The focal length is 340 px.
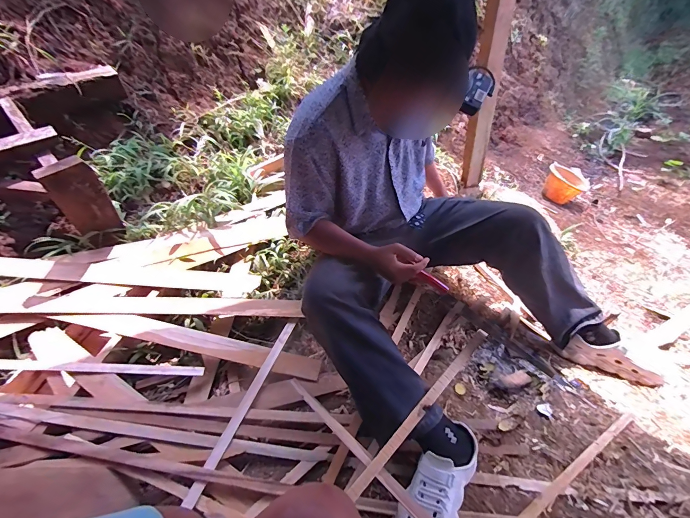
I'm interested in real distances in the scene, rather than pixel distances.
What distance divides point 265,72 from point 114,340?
150.9 cm

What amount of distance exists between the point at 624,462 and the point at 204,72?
7.208 feet

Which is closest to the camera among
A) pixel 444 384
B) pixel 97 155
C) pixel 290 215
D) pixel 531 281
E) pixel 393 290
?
pixel 444 384

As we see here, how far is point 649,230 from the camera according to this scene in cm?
215.4

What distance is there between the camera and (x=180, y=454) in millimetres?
752

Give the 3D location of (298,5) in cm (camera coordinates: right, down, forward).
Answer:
(-27.9, -152.0, 205.7)

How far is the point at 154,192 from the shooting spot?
145.0 cm

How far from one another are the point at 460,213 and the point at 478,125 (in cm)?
70.8

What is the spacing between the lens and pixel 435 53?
0.698 metres

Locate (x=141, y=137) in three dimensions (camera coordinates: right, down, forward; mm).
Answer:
(-921, -548, 1553)

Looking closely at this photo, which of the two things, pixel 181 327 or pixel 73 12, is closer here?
pixel 181 327

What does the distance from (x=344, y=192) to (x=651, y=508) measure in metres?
0.928

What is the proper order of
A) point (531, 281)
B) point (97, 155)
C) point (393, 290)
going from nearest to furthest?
1. point (531, 281)
2. point (393, 290)
3. point (97, 155)

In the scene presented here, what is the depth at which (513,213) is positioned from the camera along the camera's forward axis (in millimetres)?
939

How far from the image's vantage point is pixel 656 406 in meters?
0.884

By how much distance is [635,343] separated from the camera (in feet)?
3.919

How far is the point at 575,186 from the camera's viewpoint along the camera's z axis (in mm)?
2347

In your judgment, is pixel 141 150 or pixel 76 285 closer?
pixel 76 285

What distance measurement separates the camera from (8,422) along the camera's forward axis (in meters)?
0.751

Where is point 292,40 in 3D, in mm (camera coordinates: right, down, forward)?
(-302, -1256, 1977)

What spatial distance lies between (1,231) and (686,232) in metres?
3.463

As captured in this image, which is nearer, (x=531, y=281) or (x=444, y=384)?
(x=444, y=384)

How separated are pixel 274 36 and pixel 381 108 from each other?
1.464 metres
